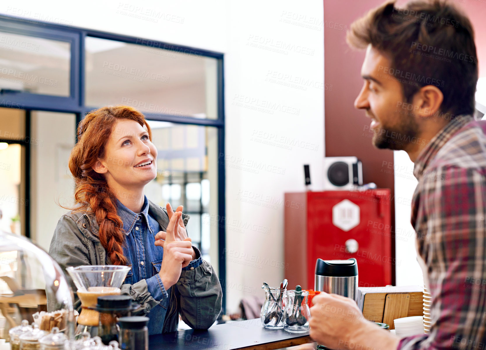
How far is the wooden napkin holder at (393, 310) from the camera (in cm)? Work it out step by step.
Edges: (362, 311), (422, 310)
Physical span across the line of sight ≈ 24.7 cm
Apparent span = √((422 − 362)² + (311 − 310)²) = 60 px
Focal length ≈ 470 px
Distance from the camera = focal length × physical span ÷ apparent span = 470 × 24.7 ÷ 60 = 193.5 cm
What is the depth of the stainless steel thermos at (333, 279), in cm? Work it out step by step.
Edges: (314, 280), (358, 280)
Physical span across the line of sight ≈ 16.1 cm
Apparent span = 358 − 314 = 44 px
Distance from the camera = focal length × physical span ÷ apparent span = 470 × 16.1 ÷ 44 = 172.0 cm
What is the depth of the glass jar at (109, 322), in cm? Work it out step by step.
Edges: (108, 295), (108, 344)
Physical span across the line of sight ≈ 12.1 cm
Apparent span = 344 − 295 = 49 px
Distance from the camera = focal length × physical span ÷ apparent span = 470 × 12.1 ÷ 49 = 116.1 cm
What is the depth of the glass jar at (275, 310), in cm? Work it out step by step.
Edges: (274, 287), (270, 328)
Physical span across the line of sight ≈ 15.1 cm
Apparent span = √((274 − 270)² + (328 − 287)²) = 41 px
Distance from the camera = focal length × physical span ÷ apparent span = 470 × 15.1 ÷ 41 = 173.1 cm
